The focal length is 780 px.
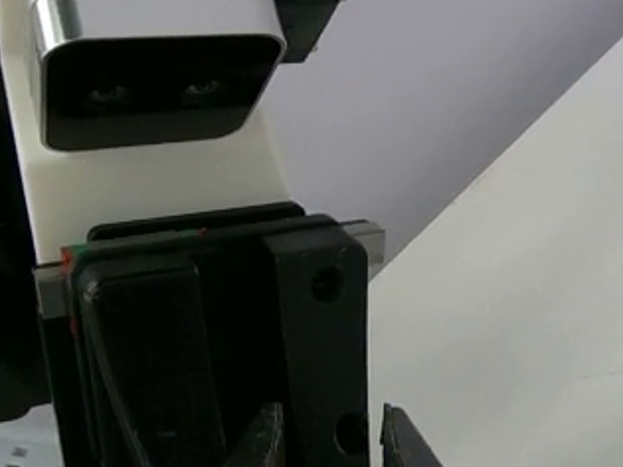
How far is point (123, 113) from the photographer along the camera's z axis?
6.01 inches

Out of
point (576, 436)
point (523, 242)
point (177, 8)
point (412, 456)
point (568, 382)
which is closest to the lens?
point (412, 456)

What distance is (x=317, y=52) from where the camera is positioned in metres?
0.67

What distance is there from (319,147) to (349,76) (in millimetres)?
65

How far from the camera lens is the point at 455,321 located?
1.800ft

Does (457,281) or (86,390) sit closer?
(86,390)

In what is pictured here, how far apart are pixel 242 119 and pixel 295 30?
22mm

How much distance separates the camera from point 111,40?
0.13 m

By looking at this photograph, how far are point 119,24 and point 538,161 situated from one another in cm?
52.4

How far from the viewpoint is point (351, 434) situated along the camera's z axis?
0.554 ft

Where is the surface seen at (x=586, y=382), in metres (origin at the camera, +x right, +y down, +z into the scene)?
(0.156, 0.084, 0.424)

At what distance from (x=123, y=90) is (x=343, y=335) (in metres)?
0.07

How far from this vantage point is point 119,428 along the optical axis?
0.15m

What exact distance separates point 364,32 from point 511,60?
0.14 m

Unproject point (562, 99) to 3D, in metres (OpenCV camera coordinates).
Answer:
(0.211, -0.111, 0.653)

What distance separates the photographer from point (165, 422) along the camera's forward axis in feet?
0.50

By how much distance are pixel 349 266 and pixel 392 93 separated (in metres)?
0.54

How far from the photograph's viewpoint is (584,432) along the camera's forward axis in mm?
402

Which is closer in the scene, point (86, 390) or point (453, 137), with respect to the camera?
point (86, 390)

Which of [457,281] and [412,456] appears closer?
[412,456]

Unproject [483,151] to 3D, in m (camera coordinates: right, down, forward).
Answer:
(0.162, -0.076, 0.732)

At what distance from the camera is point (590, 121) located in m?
0.60

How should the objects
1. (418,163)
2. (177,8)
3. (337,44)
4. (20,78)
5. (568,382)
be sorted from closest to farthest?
(177,8), (20,78), (568,382), (337,44), (418,163)
